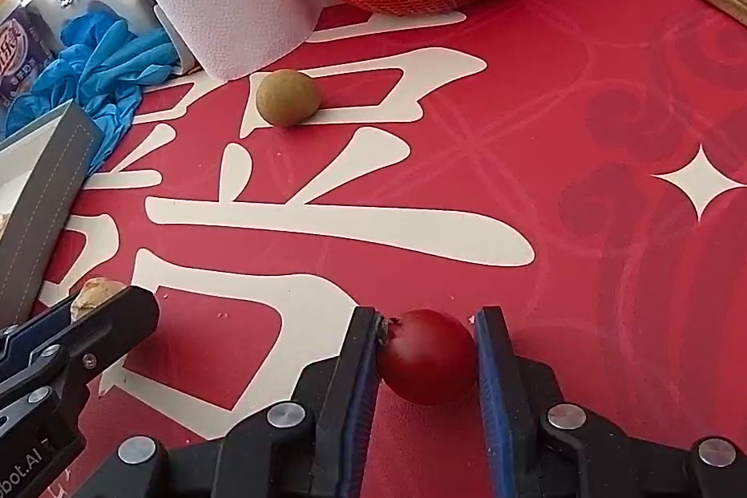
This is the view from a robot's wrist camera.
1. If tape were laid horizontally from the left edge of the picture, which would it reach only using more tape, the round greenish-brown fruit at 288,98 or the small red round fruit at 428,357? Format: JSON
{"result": "the small red round fruit"}
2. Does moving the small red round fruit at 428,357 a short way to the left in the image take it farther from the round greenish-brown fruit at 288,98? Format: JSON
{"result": "no"}
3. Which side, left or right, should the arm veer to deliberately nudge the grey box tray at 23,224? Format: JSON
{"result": "left"}
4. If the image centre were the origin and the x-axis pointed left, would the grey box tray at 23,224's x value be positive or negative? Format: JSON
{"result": "positive"}
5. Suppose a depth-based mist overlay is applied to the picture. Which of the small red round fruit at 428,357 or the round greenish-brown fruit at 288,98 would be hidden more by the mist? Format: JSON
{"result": "the round greenish-brown fruit"}
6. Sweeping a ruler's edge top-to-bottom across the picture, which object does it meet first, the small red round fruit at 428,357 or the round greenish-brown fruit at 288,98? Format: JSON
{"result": "the round greenish-brown fruit"}
